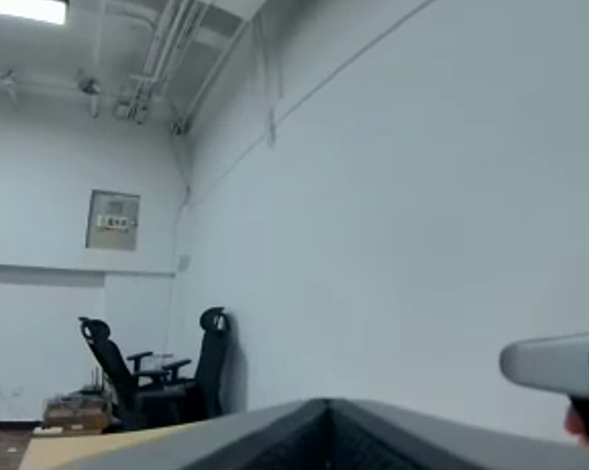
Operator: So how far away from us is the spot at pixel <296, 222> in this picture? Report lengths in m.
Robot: 1.33
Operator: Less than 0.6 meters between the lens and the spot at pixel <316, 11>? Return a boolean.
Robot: false
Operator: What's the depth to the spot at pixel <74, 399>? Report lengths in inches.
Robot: 78
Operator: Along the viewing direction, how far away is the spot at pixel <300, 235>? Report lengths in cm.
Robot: 130
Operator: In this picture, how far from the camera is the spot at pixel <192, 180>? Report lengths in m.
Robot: 2.85
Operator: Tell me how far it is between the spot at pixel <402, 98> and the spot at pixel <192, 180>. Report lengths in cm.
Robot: 235
